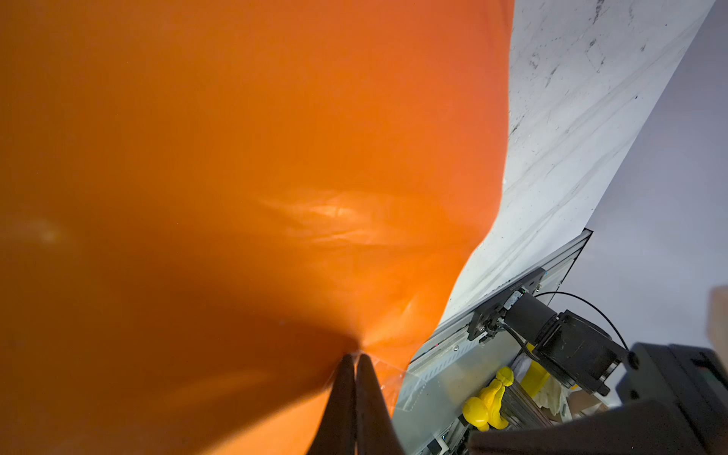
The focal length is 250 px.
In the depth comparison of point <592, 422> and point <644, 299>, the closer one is point <592, 422>.
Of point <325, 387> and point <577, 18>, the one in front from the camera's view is point <325, 387>.
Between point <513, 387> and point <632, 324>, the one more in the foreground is point <632, 324>.
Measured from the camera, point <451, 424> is 704 mm away.
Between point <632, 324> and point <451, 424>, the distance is 493 mm.
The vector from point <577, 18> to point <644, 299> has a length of 634 mm.
